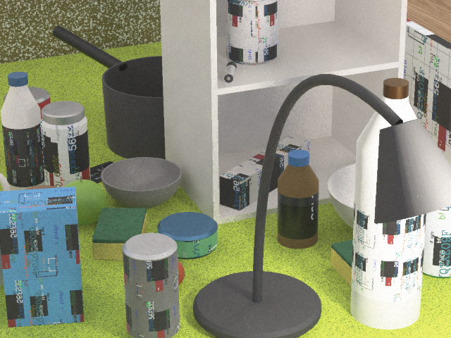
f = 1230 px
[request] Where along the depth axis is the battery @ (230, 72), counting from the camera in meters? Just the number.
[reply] 1.73
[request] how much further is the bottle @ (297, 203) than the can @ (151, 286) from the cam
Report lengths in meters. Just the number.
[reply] 0.22
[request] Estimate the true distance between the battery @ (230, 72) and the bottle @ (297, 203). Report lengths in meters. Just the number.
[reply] 0.21
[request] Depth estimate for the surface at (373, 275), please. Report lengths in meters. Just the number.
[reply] 1.51
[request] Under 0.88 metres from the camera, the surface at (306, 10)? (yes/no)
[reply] No.
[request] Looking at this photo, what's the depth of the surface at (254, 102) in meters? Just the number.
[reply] 1.99
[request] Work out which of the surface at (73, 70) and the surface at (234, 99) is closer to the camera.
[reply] surface at (234, 99)
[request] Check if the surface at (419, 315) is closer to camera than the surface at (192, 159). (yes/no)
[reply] Yes.
